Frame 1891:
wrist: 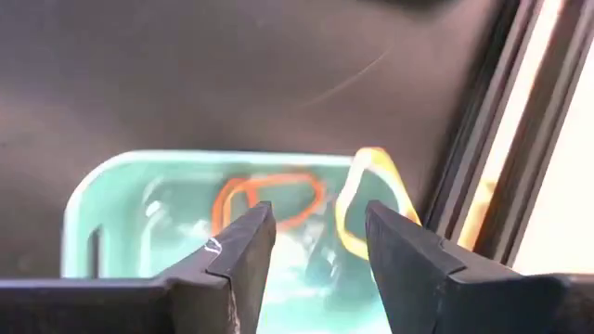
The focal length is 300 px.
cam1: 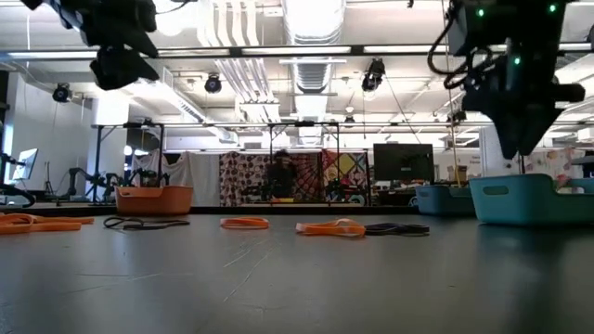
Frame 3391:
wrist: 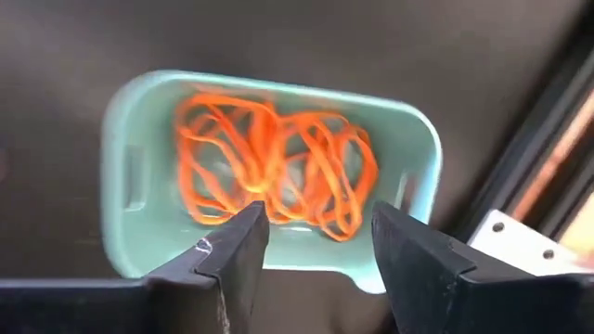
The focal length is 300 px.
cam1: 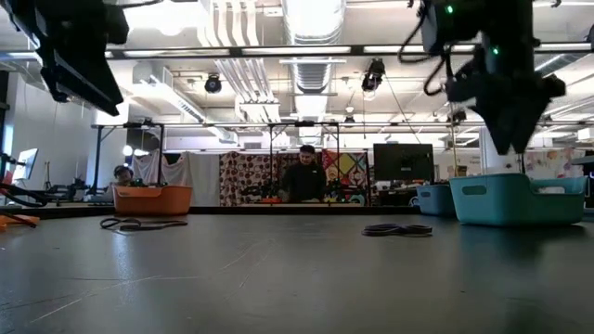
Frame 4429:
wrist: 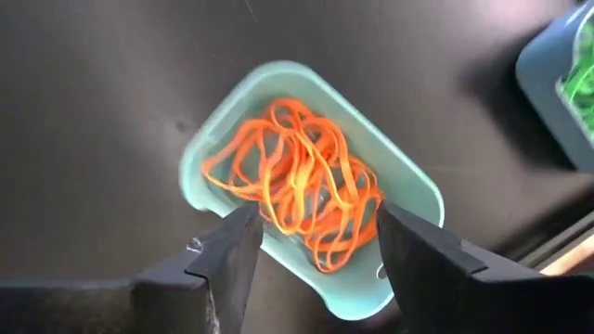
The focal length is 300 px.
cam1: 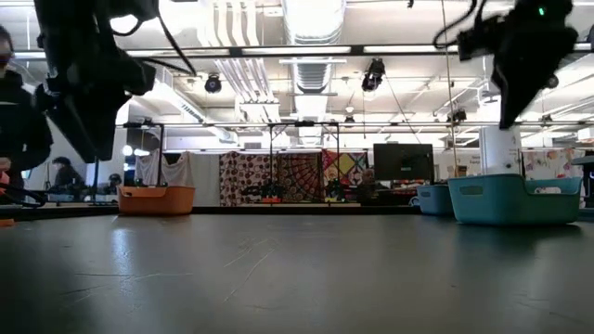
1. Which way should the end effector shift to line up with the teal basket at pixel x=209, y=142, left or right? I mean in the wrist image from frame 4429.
left
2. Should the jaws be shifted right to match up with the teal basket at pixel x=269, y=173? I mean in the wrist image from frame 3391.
no
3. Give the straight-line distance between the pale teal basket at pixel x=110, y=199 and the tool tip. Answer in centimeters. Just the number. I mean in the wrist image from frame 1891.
14
